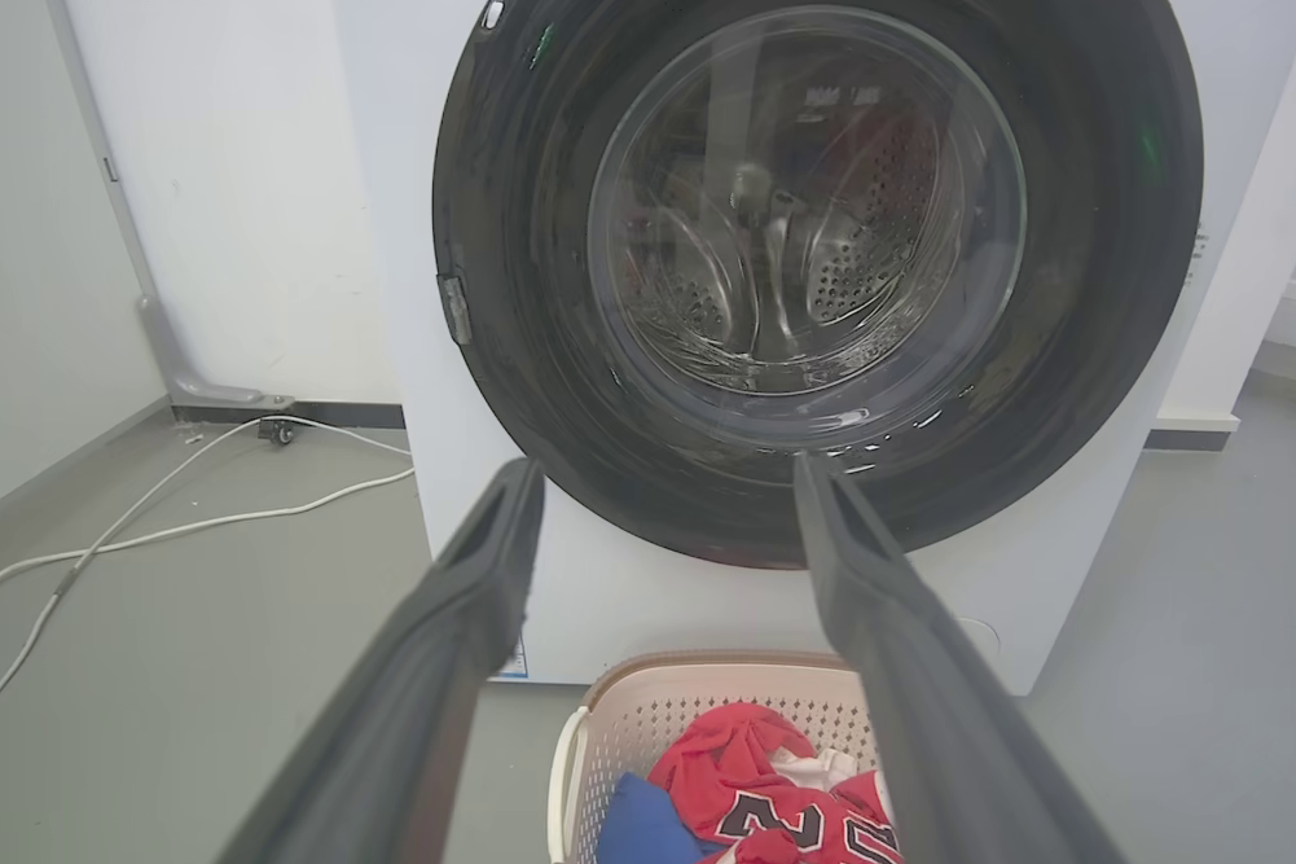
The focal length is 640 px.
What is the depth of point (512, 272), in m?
0.43
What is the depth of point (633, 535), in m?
0.53
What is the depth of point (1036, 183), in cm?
41.0
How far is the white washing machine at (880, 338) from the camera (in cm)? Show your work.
Actual size ≈ 59.8 cm
Edge pixels: (391, 338), (1185, 338)
Size in pixels = 1185 - 391 = 794 px
Distance from the camera = focal length * actual size / size in pixels = 640 * 59.8 / 794 = 48.2 cm
